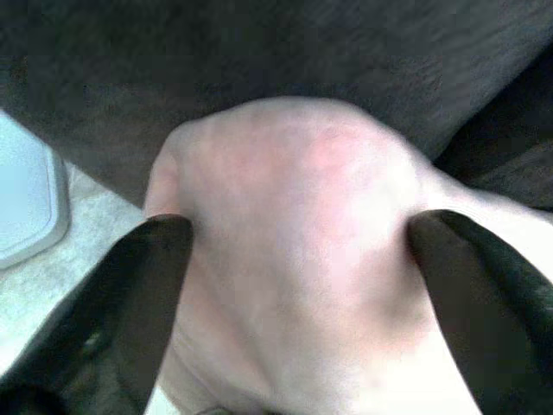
<question>distance from camera to the spot at pixel 338,389 in mm?</question>
<answer>Depth: 95 millimeters.</answer>
<question>What distance is the spot at pixel 406,107 from the camera at in mm?</question>
<answer>Maybe 115 millimeters.</answer>
<question>Depth to the spot at pixel 249,271, please. (Unit: mm)</question>
<answer>I'd say 98 millimeters.</answer>
<question>Taking depth into account, what's the distance between the spot at pixel 406,107 and the spot at pixel 205,328 in mm?</question>
<answer>Roughly 99 millimeters.</answer>
<question>Which of these two is further from the camera: the spot at pixel 39,237, the spot at pixel 519,308?</question>
<answer>The spot at pixel 39,237 is farther.</answer>
